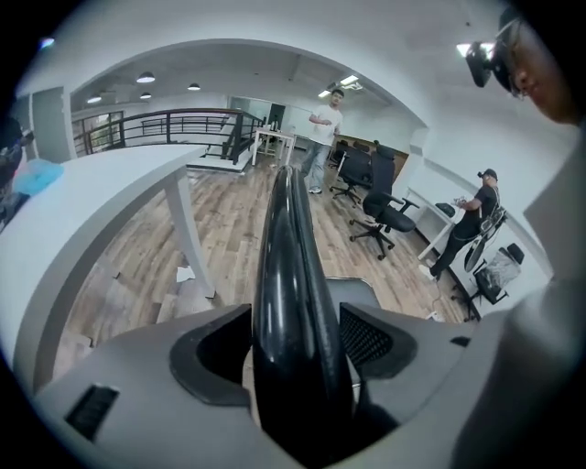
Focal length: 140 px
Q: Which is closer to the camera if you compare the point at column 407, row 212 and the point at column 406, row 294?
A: The point at column 406, row 294
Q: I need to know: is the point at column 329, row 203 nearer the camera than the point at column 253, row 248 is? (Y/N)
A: N
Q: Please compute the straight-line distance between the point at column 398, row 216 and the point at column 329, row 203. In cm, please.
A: About 107cm
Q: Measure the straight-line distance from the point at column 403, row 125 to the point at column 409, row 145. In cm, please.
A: About 86cm
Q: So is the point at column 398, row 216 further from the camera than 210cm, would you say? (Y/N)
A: N
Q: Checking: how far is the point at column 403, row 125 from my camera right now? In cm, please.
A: About 249cm
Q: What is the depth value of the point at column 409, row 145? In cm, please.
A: About 228cm
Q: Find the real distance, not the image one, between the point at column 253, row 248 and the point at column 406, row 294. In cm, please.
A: About 151cm
